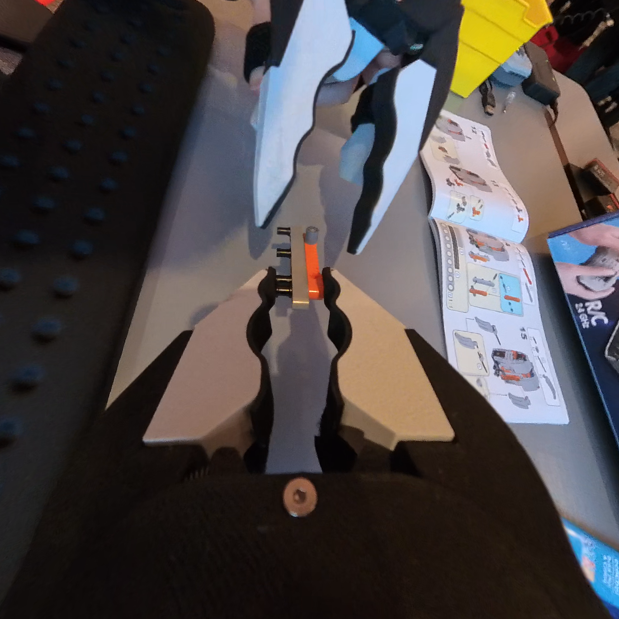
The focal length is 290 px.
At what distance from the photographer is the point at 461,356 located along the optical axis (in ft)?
0.804

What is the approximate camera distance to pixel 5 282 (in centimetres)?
13.4

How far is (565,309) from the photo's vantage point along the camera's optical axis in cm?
31.9

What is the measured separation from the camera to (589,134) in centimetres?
50.9

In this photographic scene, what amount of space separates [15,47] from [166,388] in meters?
0.461

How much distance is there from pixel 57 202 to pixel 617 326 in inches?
16.72

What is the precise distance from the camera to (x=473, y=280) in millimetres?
272

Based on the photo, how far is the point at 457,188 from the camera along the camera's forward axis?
0.295 metres

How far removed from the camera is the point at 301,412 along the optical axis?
18.7 centimetres

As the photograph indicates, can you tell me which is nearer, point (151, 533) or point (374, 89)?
point (151, 533)

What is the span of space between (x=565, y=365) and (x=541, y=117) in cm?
42.5

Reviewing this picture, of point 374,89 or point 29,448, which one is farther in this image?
point 374,89

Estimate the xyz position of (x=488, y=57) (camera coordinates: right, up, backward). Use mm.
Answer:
(217, 306, -338)

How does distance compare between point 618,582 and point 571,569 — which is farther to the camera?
point 618,582

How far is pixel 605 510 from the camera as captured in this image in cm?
24.9

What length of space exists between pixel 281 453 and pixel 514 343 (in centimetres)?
23.4

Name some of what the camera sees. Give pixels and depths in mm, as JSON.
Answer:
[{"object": "dark toy box", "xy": [612, 306], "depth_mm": 261}, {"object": "open instruction booklet", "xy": [489, 275], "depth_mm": 281}, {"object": "yellow bin", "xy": [497, 18], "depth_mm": 301}]

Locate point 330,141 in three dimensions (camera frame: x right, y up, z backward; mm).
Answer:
(21, 164, -272)
